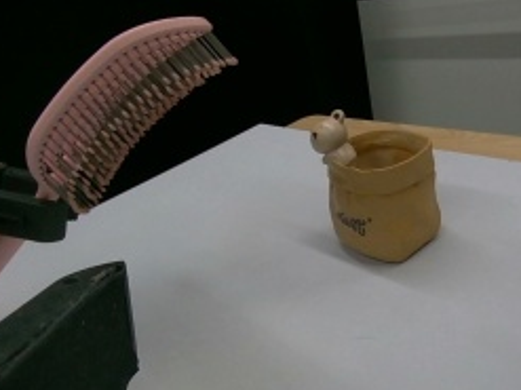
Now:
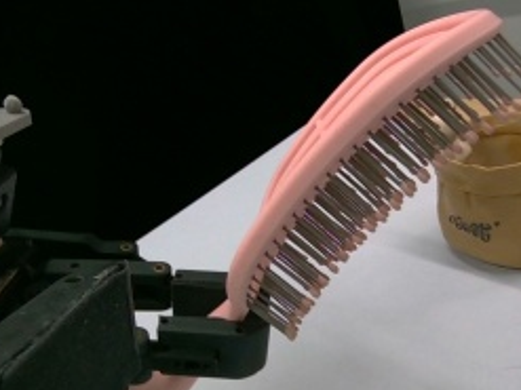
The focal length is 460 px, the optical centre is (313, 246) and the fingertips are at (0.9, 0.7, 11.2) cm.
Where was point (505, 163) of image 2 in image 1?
[376, 167]
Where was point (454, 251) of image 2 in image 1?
[342, 245]
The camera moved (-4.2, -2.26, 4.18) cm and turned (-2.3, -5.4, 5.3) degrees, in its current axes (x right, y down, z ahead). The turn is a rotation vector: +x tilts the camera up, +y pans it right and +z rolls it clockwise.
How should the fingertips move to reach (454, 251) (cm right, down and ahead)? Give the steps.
Same point in image 1: (342, 245)
Lens distortion: small
Corrected for the turn = (342, 245) rotated by (2.3, 5.4, -5.3) degrees = (385, 222)
Disparity in x = 385 - 454 = -69 px
Pixels from centre = 385 - 313 = 72 px
Depth = (focal length * move right - pixels from centre * move ahead) / disparity = (460 * (-4.2) - 72 * 4.18) / (-69) = (-1932 - 300.96) / (-69) = -2232.96 / (-69) = 32.4 cm
Right of the camera = (x - centre x) * depth / focal length = (454 - 313) * 32.4 / 460 = 9.9 cm
Down from the camera = (y - centre y) * depth / focal length = (251 - 246) * 32.4 / 460 = 0.4 cm
From the fingertips = (right, down, depth) - fingertips = (9.9, 0.4, 32.4) - (0.9, 0.7, 11.2) = (9.0, -0.3, 21.2) cm
Would closing now pinch that exact spot? no
